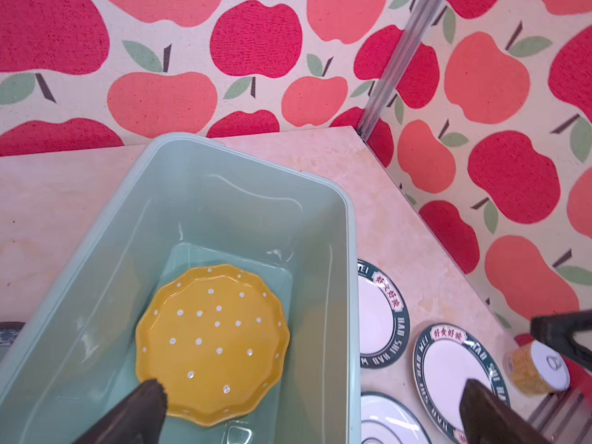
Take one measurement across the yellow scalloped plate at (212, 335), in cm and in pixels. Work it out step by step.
True size ≈ 19.2 cm
Opposite edges: (164, 285), (259, 402)
Size in pixels = √((259 - 164)² + (402 - 285)²) = 151 px
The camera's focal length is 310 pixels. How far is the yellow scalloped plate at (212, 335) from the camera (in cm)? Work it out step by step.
Depth = focal length · true size / size in pixels = 310 · 19.2 / 151 = 39.4 cm
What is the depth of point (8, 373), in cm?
19.9
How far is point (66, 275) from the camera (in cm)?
24.8
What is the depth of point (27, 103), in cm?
46.2
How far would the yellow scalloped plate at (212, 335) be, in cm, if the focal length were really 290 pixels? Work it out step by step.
Depth = focal length · true size / size in pixels = 290 · 19.2 / 151 = 36.9 cm
